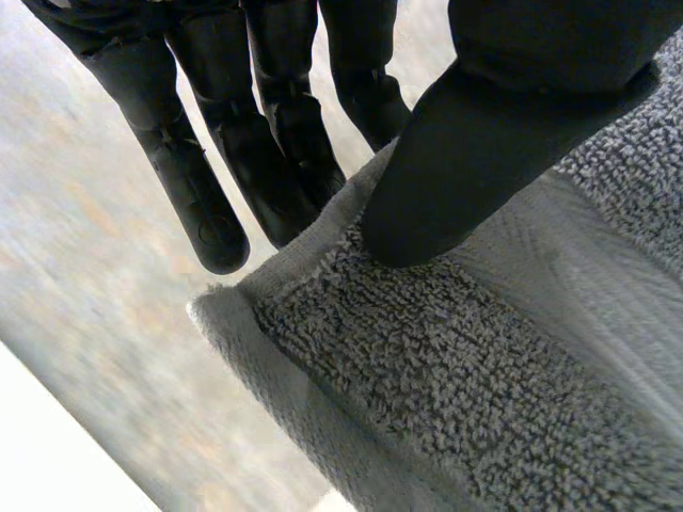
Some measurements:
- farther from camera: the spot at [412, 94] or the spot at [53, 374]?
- the spot at [412, 94]
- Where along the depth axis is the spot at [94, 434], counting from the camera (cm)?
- approximately 63.1 cm
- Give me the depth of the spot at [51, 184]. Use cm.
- approximately 64.6 cm
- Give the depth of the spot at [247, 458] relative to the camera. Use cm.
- approximately 66.3 cm
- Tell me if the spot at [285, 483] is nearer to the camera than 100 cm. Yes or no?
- yes
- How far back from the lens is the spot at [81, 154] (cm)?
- approximately 65.7 cm
